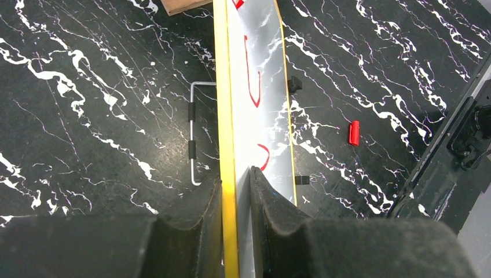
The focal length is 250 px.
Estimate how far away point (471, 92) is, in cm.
50.0
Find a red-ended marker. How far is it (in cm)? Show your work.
Position in the image: (353, 141)
Opposite edges: (354, 120), (354, 145)
Apparent size = 145 − 120 = 25 px
Actual size ≈ 4.2 cm
Distance from the camera = focal length × actual size ÷ apparent size = 250 × 4.2 ÷ 25 = 42.0 cm
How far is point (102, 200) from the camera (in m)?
0.329
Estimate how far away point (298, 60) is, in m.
0.424
